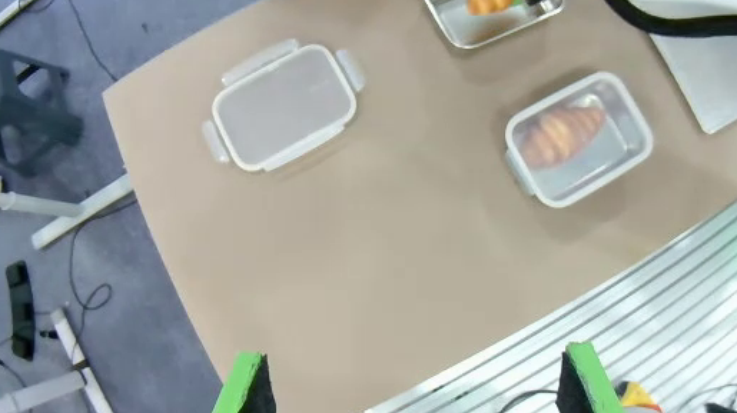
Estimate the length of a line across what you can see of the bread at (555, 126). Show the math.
Actual span ≈ 7.1 cm
Edges: (543, 113), (578, 152)
Span in pixels = √((578 - 543)² + (152 - 113)²) = 52 px
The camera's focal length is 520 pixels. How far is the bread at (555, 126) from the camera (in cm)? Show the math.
Distance from the camera = focal length · actual span / span in pixels = 520 · 7.1 / 52 = 71.0 cm
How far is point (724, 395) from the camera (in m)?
0.829
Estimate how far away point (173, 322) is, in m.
1.586
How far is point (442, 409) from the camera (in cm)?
80.7
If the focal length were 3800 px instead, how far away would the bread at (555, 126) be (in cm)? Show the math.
Distance from the camera = focal length · actual span / span in pixels = 3800 · 7.1 / 52 = 518.8 cm
